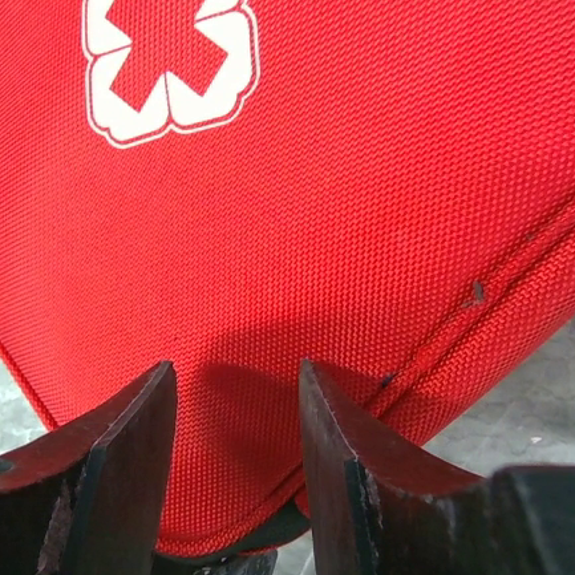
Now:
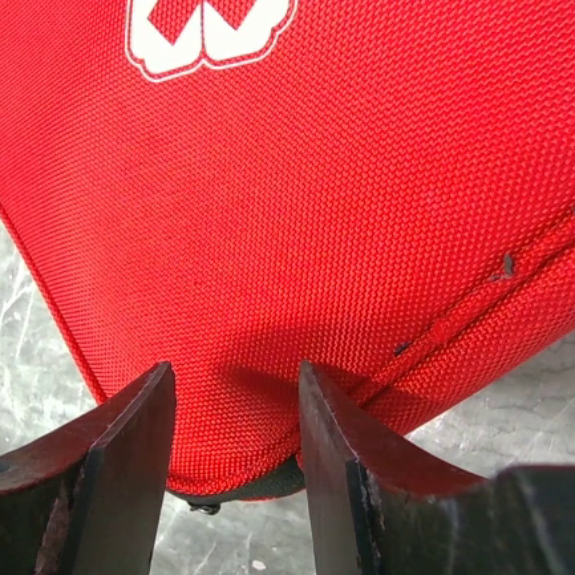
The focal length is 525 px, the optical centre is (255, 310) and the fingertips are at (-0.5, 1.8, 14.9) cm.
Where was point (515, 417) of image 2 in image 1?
[463, 425]
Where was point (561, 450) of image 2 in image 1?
[506, 452]
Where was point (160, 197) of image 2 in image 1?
[126, 246]
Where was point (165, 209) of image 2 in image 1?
[132, 254]
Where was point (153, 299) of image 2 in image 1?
[117, 329]
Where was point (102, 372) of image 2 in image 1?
[60, 408]
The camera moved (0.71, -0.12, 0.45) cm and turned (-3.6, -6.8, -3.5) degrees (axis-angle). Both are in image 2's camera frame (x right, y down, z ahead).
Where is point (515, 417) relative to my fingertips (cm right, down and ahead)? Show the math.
In image 1: (463, 425)
Lens distortion: small, but there's too little parallax to triangulate reliably
Depth by eye ≈ 19.7 cm
Right of the camera ≈ 9.9 cm
Down from the camera ≈ 4.1 cm
Offset = (right, down, depth) - fingertips = (9.9, 4.1, 19.7) - (-0.5, 1.8, 14.9) = (10.4, 2.3, 4.8) cm
Between the fingers? no
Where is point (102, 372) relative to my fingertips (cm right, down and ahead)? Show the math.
In image 1: (60, 408)
Lens distortion: small
With the camera's turn undone = (60, 408) rotated by (3.6, 6.8, 3.5) degrees = (125, 362)
Parallax in x = 125 - 102 = 23 px
Pixels from centre = 125 - 255 = -130 px
Depth = (focal length * move right - pixels from centre * move ahead) / parallax = (525 * 0.71 - (-130) * 0.45) / 23 = (372.75 - (-58.5)) / 23 = 431.25 / 23 = 18.8 cm
Right of the camera = (x - centre x) * depth / focal length = (102 - 255) * 18.8 / 525 = -5.5 cm
Down from the camera = (y - centre y) * depth / focal length = (372 - 310) * 18.8 / 525 = 2.2 cm
Offset = (right, down, depth) - fingertips = (-5.5, 2.2, 18.8) - (-0.5, 1.8, 14.9) = (-5.0, 0.4, 3.9) cm
Between the fingers? no
